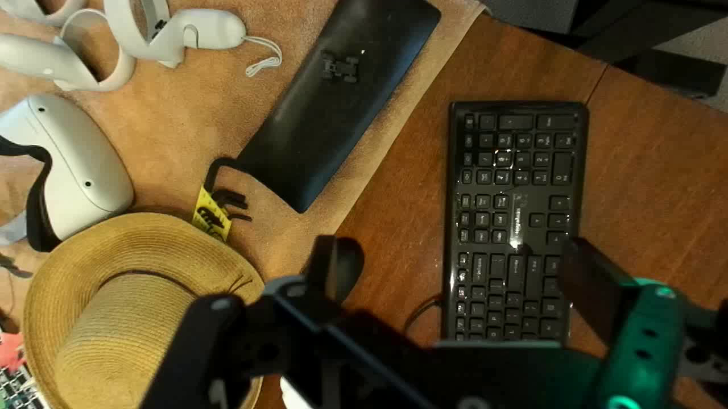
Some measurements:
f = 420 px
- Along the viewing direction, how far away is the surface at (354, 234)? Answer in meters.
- 0.506 m
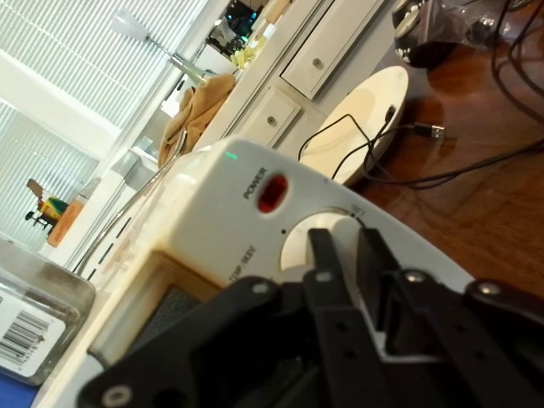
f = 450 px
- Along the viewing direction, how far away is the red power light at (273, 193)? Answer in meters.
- 0.174 m
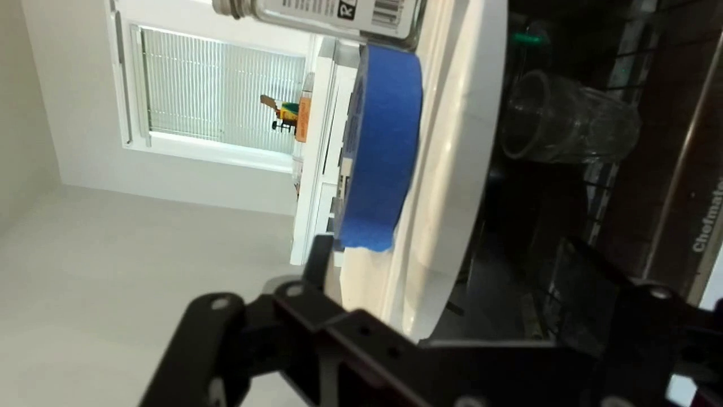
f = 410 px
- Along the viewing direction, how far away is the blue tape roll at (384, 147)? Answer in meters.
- 0.185 m
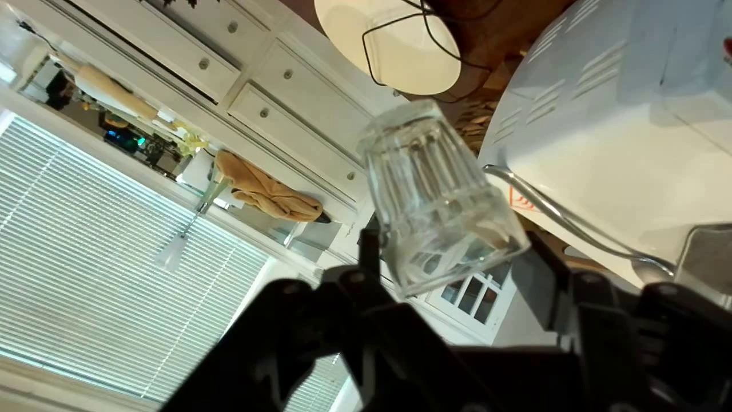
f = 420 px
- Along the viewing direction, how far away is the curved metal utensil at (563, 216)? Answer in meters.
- 0.332 m
